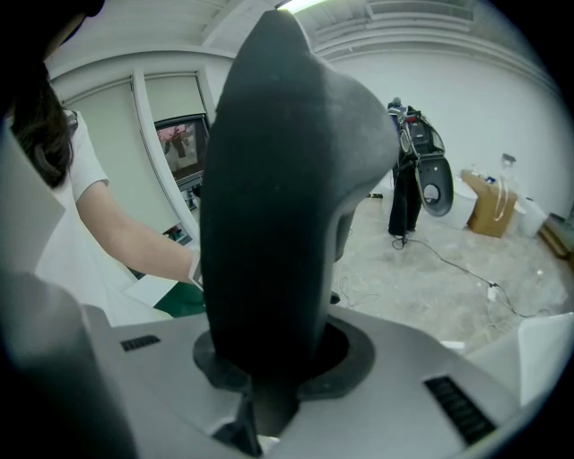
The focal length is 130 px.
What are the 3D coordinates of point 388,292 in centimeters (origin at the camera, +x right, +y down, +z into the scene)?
(77.7, 47.5, 85.0)

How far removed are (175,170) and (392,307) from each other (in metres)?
2.54

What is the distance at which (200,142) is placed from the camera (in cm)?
142.5

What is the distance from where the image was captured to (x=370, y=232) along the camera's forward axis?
146.9 centimetres

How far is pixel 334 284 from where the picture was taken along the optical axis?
3.463 ft

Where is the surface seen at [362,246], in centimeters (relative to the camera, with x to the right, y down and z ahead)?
(79.7, 15.8, 133.4)

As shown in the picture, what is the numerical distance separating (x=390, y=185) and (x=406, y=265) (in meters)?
1.06

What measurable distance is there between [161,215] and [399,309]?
225.8cm

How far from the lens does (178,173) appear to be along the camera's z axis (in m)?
1.33

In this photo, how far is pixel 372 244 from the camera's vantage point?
1.31m

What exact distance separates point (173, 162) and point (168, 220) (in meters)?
0.74

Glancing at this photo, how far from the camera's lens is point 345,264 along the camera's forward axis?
1194 mm

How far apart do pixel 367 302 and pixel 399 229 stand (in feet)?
2.82

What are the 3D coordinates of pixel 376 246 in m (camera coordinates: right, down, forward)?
(0.930, 0.156, 1.278)

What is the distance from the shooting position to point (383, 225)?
150.9 cm

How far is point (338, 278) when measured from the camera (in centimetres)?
109.8

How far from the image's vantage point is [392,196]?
1.42 metres
